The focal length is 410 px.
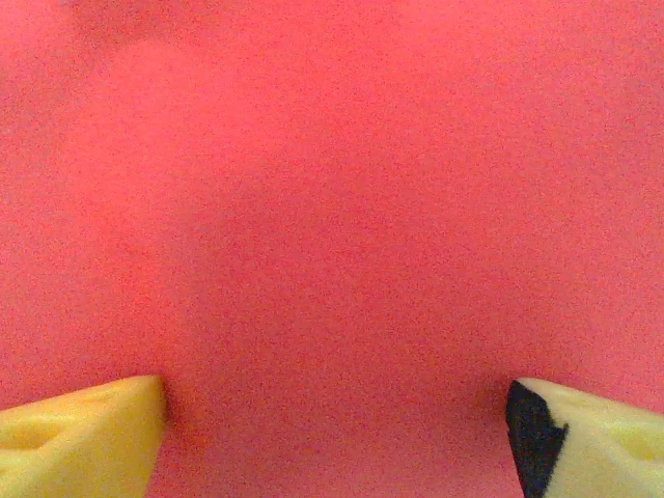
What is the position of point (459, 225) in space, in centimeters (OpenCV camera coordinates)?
(2.8, -0.5, 8.5)

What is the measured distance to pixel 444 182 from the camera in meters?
0.08

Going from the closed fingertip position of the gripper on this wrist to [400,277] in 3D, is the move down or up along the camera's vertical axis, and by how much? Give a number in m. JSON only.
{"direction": "up", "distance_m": 0.029}

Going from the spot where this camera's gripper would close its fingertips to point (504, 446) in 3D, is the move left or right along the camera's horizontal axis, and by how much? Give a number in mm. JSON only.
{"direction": "right", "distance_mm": 41}

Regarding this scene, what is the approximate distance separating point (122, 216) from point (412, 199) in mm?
61

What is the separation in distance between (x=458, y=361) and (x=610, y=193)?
0.05 metres

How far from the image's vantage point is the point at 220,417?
0.312ft

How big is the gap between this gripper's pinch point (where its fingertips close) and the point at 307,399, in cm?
0.6

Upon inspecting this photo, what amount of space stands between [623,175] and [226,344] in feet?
0.30

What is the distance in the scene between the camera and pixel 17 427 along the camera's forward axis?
0.07 meters

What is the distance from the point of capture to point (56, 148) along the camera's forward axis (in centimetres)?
8.4

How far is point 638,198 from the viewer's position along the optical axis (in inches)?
3.29

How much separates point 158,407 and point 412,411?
58 mm

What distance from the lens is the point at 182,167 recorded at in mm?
84

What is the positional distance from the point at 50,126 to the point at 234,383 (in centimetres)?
6.7

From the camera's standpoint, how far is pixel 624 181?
83mm

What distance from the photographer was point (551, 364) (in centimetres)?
9.1

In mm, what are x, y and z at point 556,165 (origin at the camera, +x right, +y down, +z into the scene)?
(47, -17, 83)

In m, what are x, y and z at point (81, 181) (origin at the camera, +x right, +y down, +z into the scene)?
(-0.052, -0.015, 0.085)

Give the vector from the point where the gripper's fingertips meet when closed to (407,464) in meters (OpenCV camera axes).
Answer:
(0.018, 0.016, 0.003)

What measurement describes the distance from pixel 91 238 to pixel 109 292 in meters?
0.01

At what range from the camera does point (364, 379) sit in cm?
9.2
